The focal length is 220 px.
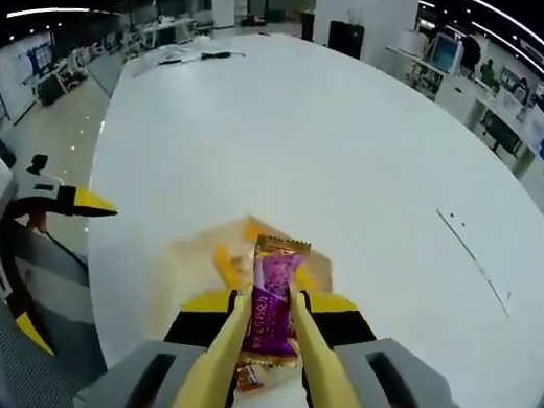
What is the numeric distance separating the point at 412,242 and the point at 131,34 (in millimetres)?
6702

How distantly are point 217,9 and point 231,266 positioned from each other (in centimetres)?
623.8

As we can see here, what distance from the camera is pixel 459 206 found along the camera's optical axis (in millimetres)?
343

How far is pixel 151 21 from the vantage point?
11.380ft

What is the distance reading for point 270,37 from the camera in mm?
1233

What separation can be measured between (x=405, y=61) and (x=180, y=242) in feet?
10.317

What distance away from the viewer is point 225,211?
0.320 m

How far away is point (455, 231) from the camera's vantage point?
305 mm

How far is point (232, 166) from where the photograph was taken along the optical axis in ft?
1.243

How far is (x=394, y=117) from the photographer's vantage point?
0.544 m

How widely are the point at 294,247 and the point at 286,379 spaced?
163 mm

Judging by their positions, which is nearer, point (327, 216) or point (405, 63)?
point (327, 216)

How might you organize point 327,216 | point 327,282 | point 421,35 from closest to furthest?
point 327,282 → point 327,216 → point 421,35

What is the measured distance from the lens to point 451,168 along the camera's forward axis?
41.7 cm

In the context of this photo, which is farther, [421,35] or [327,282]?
[421,35]

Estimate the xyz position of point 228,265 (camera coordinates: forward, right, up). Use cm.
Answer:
(24.8, -5.0, -7.1)

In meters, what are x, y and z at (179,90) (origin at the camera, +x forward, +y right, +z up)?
(0.595, -0.296, 0.359)

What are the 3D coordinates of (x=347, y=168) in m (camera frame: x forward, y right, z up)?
(0.389, 0.140, 0.064)

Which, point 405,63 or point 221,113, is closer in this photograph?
point 221,113

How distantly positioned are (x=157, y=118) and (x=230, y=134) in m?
0.226

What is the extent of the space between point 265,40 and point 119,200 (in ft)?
4.419

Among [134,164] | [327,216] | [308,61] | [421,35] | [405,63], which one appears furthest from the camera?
[405,63]

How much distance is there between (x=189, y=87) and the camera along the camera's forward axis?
609 millimetres
